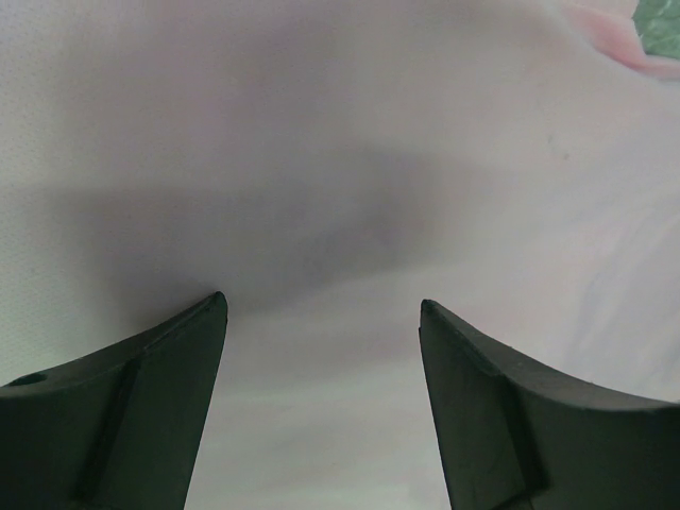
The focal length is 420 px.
camera to the point at (99, 49) longer than camera to the point at (678, 353)? (yes/no)
Answer: no
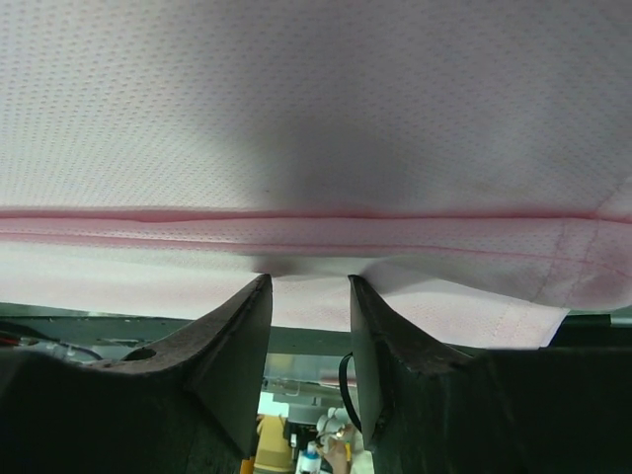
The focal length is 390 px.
camera to the point at (579, 460) longer than camera to the point at (162, 239)? (yes/no)
Answer: no
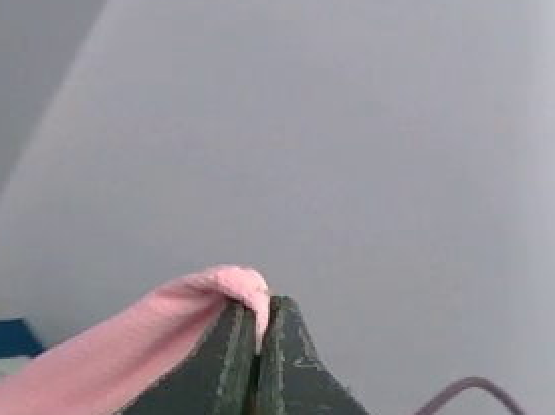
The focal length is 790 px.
camera to the point at (220, 399) longer than camera to the point at (327, 248)? (yes/no)
Answer: no
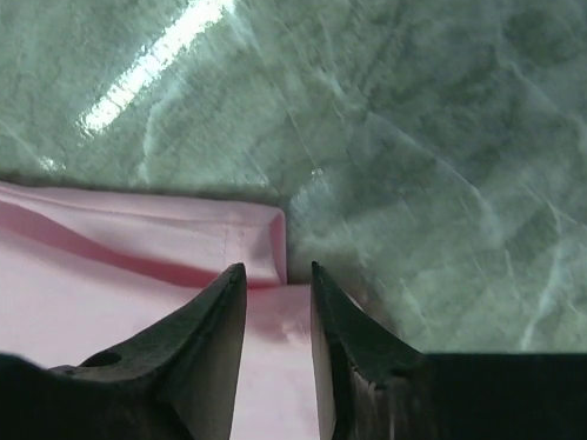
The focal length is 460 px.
camera to the point at (505, 45) longer than camera to the point at (351, 230)? (yes/no)
Answer: no
